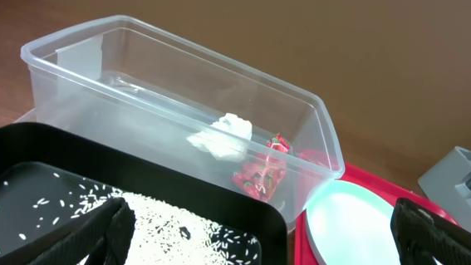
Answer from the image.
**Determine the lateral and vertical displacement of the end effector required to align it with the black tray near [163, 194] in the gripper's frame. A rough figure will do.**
left 101 millimeters, then down 119 millimeters

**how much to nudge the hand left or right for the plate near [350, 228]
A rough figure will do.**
right 115 millimeters

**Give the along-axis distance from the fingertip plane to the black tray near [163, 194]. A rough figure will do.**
138 millimeters

